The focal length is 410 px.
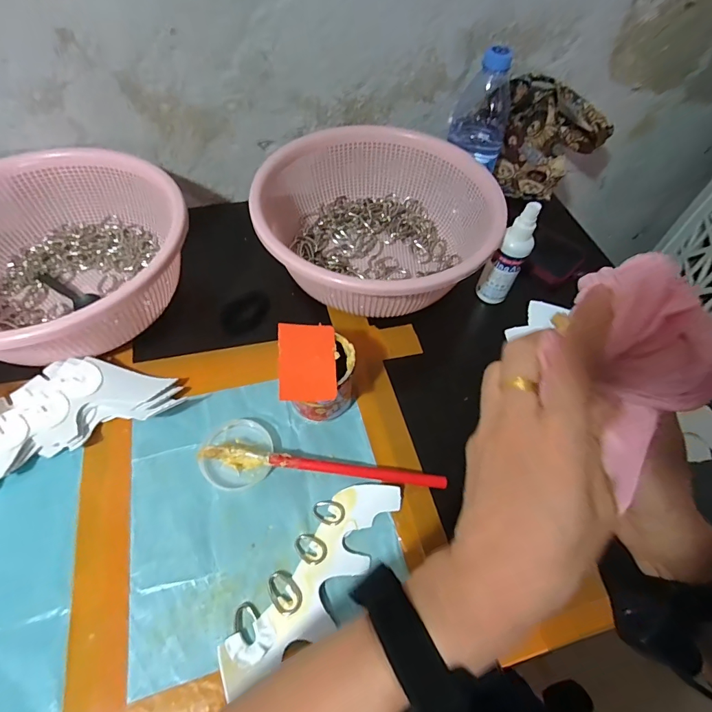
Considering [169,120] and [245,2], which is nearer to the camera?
[245,2]

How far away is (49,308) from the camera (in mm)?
474

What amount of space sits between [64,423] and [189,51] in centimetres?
41.3

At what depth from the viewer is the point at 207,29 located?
43.6 centimetres

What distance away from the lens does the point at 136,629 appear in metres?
0.313

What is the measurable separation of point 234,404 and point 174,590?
168mm

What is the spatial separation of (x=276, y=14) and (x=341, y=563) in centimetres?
55.4

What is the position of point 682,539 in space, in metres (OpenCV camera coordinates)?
(0.189, 0.107, 0.237)

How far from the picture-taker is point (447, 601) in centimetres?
19.0

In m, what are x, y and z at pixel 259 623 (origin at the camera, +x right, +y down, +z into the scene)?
(-0.074, 0.206, 0.315)

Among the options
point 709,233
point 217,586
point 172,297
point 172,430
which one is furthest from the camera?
point 709,233

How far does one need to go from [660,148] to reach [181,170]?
0.856 metres

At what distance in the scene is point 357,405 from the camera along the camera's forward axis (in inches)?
16.74

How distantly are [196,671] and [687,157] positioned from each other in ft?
3.525

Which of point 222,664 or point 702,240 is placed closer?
point 222,664

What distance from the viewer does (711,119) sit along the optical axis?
727 mm

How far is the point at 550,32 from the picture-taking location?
0.533 m

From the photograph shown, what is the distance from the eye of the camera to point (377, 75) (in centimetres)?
51.6

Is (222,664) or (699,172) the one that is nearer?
(222,664)

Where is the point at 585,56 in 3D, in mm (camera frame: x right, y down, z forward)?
(325, -426, 581)

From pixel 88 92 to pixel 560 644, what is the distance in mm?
703

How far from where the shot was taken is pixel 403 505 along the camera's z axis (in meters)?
0.369

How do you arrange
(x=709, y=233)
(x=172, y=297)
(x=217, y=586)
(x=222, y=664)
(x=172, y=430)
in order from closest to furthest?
(x=222, y=664) < (x=217, y=586) < (x=172, y=430) < (x=172, y=297) < (x=709, y=233)
